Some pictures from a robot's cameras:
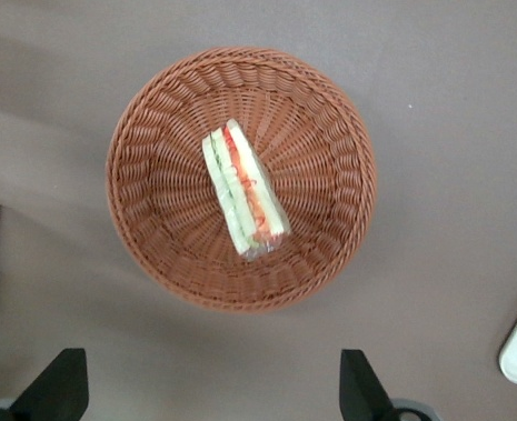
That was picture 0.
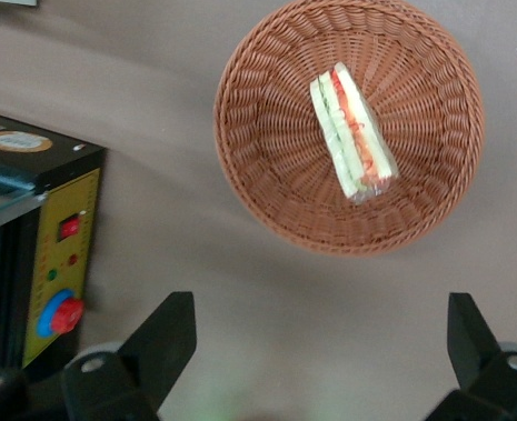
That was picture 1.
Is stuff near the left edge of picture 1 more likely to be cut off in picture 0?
yes

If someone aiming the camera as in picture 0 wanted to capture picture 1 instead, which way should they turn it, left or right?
left

